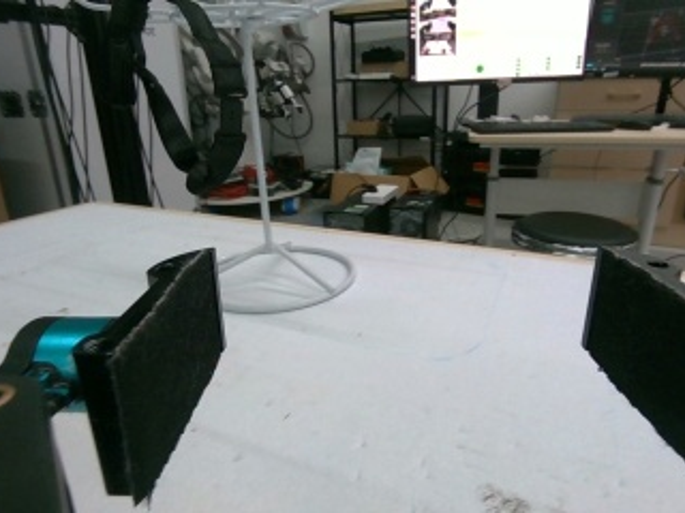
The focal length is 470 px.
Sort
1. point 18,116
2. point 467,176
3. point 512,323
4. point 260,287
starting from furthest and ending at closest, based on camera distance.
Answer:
point 467,176, point 18,116, point 260,287, point 512,323

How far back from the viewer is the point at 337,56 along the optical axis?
11.544 feet

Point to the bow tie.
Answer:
(227, 118)

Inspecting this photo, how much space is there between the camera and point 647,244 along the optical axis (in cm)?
175.0

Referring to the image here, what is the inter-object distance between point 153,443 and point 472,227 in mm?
2774

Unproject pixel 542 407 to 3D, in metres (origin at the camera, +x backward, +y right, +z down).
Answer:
(-0.232, 0.102, 0.077)

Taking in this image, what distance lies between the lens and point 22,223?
1.940 ft

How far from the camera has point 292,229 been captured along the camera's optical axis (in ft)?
1.713

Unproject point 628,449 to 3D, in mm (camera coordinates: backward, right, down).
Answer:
(-203, 128, 87)

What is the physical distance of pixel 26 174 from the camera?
7.303ft

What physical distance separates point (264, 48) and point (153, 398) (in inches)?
147.77

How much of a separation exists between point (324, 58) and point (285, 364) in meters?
3.591

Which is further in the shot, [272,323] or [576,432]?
[272,323]

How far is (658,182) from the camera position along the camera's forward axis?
166.4 centimetres

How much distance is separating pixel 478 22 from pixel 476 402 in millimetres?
1719

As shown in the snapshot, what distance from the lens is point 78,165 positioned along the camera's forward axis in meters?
1.798

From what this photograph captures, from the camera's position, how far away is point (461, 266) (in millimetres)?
414

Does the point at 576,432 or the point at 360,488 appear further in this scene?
the point at 576,432
